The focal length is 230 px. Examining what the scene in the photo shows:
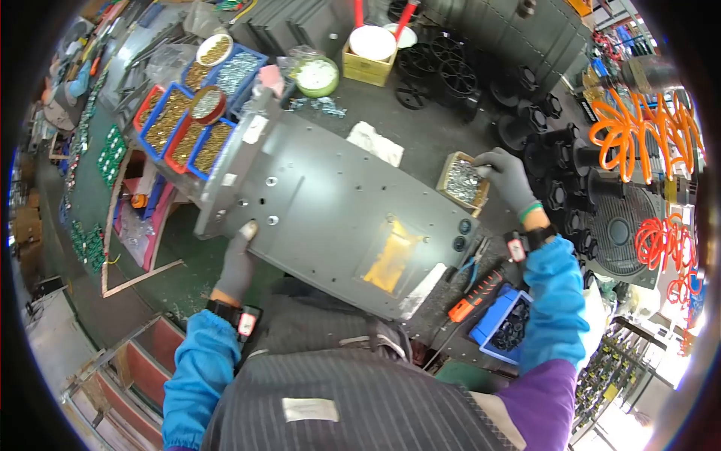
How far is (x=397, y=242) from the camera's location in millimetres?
391

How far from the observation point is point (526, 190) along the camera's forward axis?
0.33 metres

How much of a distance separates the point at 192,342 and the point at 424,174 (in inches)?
22.66

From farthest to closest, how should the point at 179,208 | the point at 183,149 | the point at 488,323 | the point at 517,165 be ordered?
the point at 179,208 > the point at 488,323 > the point at 183,149 > the point at 517,165

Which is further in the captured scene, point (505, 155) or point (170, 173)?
point (170, 173)

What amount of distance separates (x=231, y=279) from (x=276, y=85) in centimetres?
42.6

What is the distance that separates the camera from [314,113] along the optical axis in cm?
49.3

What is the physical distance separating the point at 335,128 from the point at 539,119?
0.49 metres

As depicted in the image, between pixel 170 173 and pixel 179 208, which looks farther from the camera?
pixel 179 208

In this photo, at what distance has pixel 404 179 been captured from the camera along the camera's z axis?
38.1 cm

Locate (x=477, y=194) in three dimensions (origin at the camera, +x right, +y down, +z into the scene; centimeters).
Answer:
(29.5, -7.6, 52.5)

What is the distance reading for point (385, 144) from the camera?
0.50 meters

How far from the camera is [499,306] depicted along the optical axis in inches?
21.53

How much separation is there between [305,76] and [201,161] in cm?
32.6

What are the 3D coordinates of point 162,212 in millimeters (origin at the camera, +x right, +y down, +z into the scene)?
(-982, -61, 829)

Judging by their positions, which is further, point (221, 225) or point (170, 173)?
point (170, 173)

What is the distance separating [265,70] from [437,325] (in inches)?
30.99

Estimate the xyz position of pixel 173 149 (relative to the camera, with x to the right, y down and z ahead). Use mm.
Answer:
(-490, -196, 429)

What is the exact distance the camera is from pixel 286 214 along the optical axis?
0.37 meters

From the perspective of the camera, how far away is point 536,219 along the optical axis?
30.6cm

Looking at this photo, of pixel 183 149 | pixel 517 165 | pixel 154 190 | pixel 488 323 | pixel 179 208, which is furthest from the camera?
pixel 179 208

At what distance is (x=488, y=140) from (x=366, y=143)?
35.2cm

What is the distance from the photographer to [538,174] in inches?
19.61
